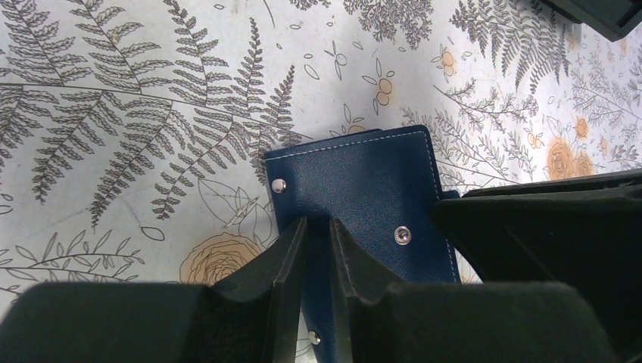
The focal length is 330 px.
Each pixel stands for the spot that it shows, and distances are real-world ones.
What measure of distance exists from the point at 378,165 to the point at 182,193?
0.088 m

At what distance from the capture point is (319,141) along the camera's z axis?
0.496 feet

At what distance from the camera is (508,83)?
0.817ft

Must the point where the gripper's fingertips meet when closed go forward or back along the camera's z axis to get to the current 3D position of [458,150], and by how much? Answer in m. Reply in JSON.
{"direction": "forward", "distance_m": 0.068}

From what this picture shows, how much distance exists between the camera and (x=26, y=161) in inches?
4.37

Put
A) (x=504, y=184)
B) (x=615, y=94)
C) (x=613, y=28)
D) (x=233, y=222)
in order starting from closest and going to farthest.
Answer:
(x=233, y=222) < (x=504, y=184) < (x=613, y=28) < (x=615, y=94)

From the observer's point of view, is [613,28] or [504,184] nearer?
[504,184]

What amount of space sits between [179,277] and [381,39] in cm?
16.5

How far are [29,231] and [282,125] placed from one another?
10.4cm

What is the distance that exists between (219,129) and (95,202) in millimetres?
55

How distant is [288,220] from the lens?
14.8 centimetres

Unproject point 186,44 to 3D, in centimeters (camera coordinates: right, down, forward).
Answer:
(-5.8, -6.0, 13.8)

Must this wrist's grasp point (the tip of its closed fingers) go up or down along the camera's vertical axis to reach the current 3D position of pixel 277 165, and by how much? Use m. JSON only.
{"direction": "up", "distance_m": 0.028}

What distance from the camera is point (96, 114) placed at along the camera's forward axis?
0.398ft

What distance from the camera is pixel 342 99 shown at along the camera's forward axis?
0.573ft

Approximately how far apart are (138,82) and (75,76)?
20mm

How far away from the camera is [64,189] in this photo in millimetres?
116

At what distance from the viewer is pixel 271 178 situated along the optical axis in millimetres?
148

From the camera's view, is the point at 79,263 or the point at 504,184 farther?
the point at 504,184

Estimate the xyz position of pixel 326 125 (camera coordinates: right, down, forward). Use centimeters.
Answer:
(0.2, -3.1, 16.9)

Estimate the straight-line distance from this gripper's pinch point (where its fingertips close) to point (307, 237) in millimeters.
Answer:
7

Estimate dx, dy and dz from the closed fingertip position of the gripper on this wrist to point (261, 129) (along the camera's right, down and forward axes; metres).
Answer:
(-0.026, -0.045, 0.003)

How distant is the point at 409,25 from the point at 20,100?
0.196 metres

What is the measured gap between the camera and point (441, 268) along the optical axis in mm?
161

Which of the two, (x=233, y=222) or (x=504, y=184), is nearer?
(x=233, y=222)

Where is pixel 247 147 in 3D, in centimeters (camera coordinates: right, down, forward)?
(-3.4, -1.7, 14.9)

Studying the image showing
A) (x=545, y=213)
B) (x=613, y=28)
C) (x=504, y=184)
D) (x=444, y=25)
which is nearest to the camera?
(x=545, y=213)
